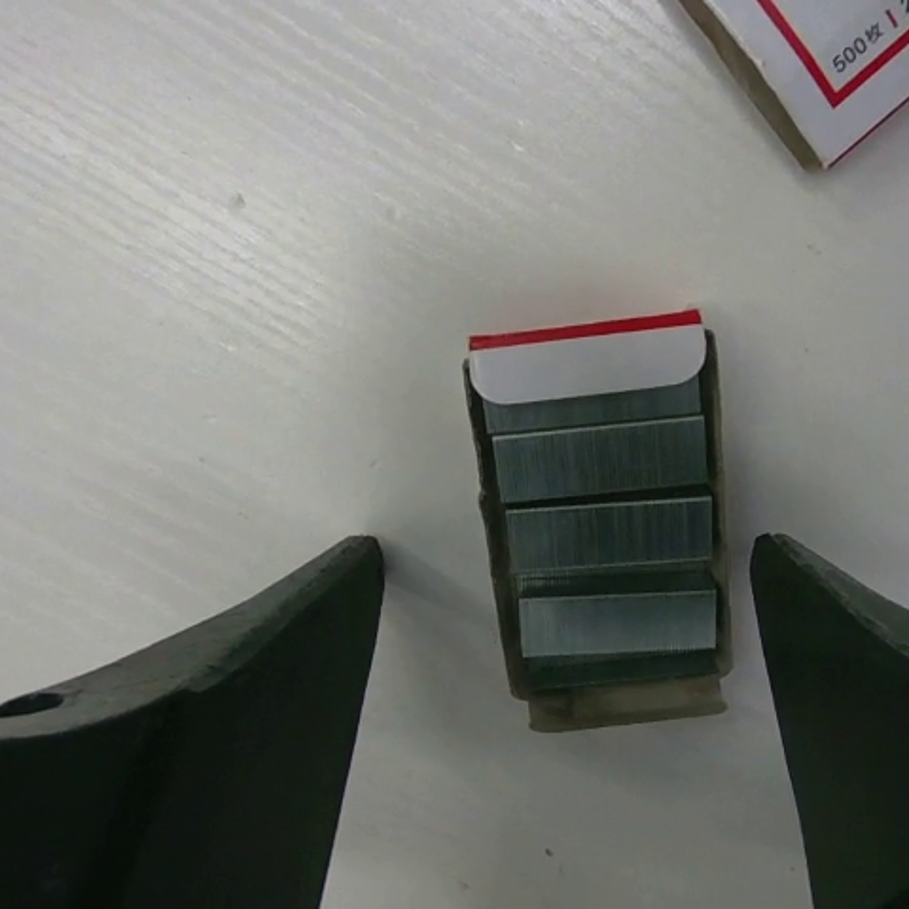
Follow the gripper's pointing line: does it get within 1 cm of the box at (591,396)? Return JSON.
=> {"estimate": false}
